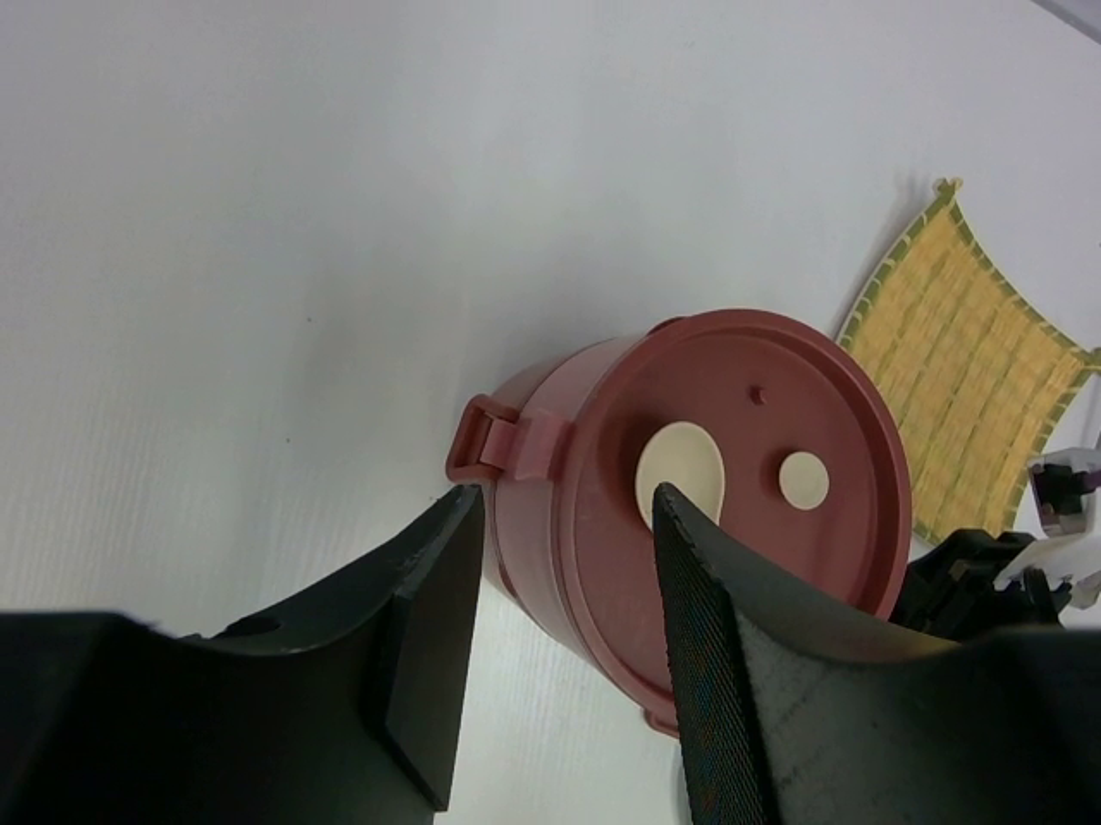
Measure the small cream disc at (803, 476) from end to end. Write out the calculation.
True size ≈ 2.0 cm
Endpoints: (803, 452), (803, 509)
Size in the image = 509 - 452 = 57 px
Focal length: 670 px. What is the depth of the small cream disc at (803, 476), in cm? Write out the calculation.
Distance = focal length * true size / size in the image = 670 * 2.0 / 57 = 23.5 cm
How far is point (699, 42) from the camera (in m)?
0.426
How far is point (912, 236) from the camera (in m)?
0.469
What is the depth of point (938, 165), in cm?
50.2
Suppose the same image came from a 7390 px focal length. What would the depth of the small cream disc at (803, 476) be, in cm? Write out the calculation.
Distance = focal length * true size / size in the image = 7390 * 2.0 / 57 = 259.3 cm
